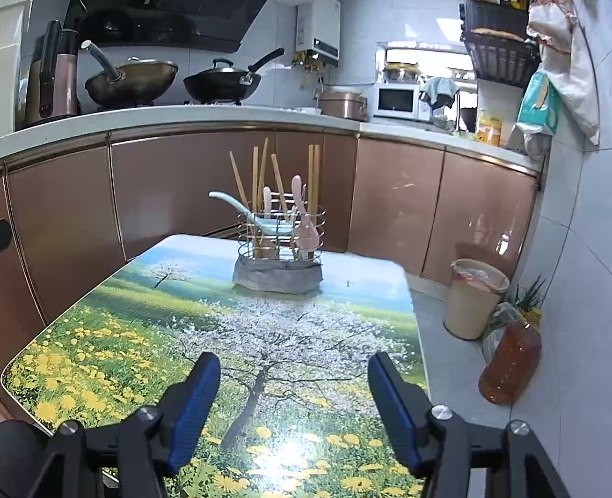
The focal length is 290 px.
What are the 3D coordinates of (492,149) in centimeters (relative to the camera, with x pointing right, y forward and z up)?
(78.8, 97.6, 44.3)

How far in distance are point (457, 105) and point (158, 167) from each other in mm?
1548

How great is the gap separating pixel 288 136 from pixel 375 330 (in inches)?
31.22

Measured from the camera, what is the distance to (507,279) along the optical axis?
98.4 cm

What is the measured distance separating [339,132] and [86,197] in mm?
1051

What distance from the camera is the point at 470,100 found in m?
1.465

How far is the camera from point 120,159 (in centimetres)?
54.1

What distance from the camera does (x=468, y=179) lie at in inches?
43.14

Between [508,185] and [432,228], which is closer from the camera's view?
[508,185]

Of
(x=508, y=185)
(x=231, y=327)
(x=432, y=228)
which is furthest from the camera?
(x=432, y=228)

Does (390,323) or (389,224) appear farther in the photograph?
(389,224)

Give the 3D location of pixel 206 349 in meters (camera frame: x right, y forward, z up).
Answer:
(-0.131, 0.345, -0.131)

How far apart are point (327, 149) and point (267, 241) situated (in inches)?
33.24

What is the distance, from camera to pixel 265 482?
188 millimetres

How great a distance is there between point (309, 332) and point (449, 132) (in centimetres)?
157.6

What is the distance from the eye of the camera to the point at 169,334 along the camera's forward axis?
1.194 ft

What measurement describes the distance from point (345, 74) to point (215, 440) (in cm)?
216.4

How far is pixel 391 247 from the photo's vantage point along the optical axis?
1.437 m

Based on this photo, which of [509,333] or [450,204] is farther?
[450,204]

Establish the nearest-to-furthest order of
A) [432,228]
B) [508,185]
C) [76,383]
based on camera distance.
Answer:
[76,383] → [508,185] → [432,228]

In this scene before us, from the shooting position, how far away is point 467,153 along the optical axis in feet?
3.483

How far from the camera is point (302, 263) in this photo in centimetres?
46.8

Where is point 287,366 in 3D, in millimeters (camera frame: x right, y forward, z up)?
(-22, 330, -143)
